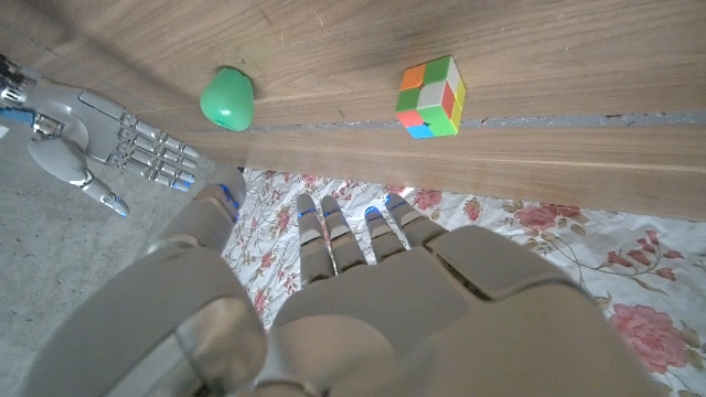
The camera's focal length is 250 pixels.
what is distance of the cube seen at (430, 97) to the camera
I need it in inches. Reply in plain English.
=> Depth: 9.0 inches.
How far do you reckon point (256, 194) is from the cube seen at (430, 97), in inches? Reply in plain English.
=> Approximately 31.3 inches.
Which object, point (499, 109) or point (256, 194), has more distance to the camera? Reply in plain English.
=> I think point (256, 194).
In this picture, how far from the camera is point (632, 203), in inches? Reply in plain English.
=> Looks like 14.8 inches.
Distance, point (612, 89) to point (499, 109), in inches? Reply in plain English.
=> roughly 3.4 inches
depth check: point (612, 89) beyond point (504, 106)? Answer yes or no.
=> no
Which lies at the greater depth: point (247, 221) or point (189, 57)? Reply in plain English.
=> Point (247, 221) is more distant.
